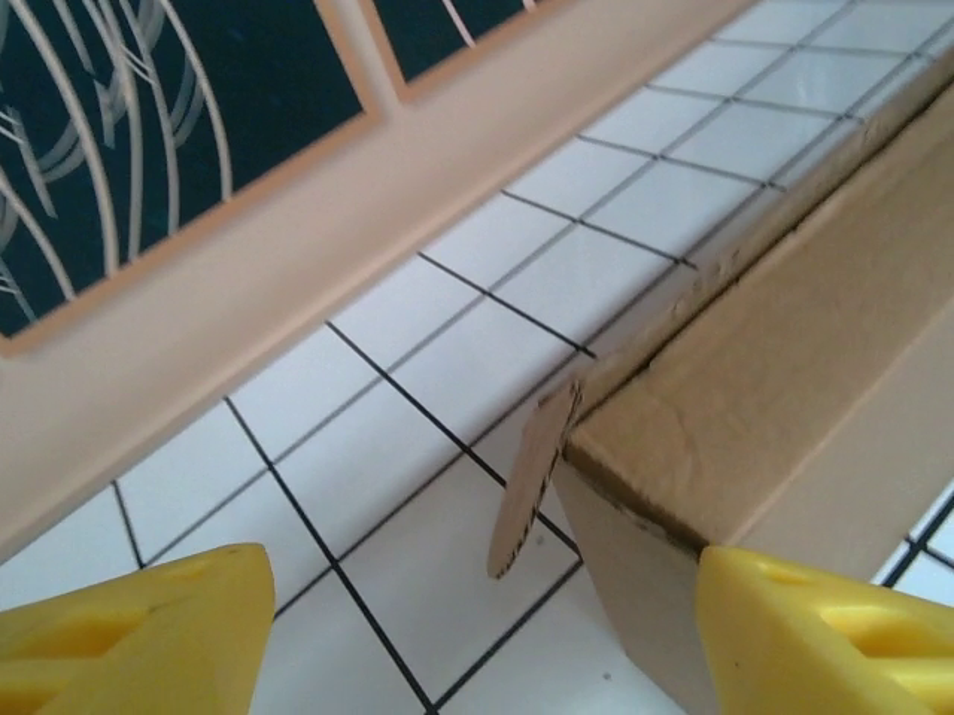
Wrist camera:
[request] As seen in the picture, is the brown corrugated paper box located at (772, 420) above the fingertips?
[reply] yes
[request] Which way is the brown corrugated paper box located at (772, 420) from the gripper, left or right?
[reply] right
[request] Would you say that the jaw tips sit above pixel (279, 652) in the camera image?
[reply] yes
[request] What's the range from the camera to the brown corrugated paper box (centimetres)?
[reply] 13.2
